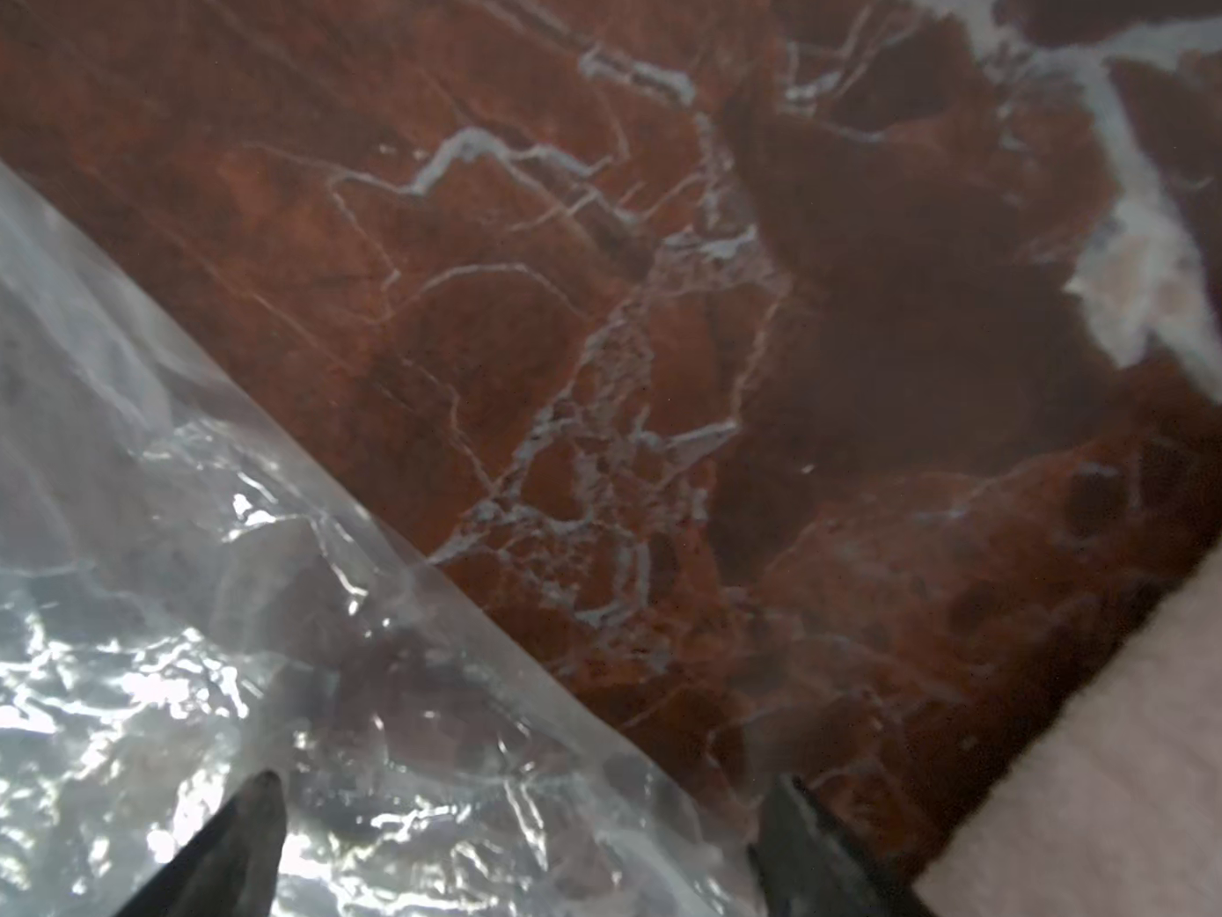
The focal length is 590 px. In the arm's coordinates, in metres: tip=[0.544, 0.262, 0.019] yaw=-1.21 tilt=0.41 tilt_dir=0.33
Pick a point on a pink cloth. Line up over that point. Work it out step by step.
Pink cloth: at (1202, 704)
Spot straight below the gripper: (526, 770)
Error right in the picture ≈ 0.086 m
Error up in the picture ≈ 0.024 m
Picture right, in the arm's axes = (cos(yaw), sin(yaw)) = (cos(-1.21), sin(-1.21)) = (0.353, -0.936)
Picture up, in the arm's axes = (-sin(yaw), cos(yaw)) = (0.936, 0.353)
Move = error right · picture right + error up · picture up = 0.086 · (0.353, -0.936) + 0.024 · (0.936, 0.353) = (0.053, -0.072) m
Target = tip + move = (0.544, 0.262) + (0.053, -0.072) = (0.597, 0.190) m
Distance to move = √(0.053² + (-0.072)²) = 0.089 m
Lined up already (within 0.02 m)? 0.089 ≥ 0.02, so no
